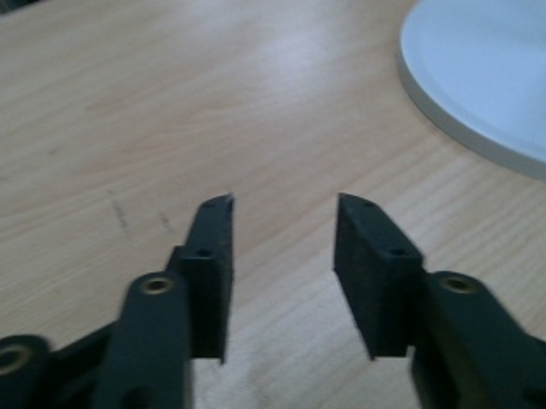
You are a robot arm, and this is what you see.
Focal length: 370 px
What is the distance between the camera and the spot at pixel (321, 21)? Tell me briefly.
Around 29.4 cm.
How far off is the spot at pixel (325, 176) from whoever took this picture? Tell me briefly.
Around 21.1 cm.
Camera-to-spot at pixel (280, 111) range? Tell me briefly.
About 24.1 cm.
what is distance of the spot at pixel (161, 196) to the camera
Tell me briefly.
Around 20.8 cm.
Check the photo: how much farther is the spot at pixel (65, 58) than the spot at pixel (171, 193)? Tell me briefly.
Close to 7.9 cm.
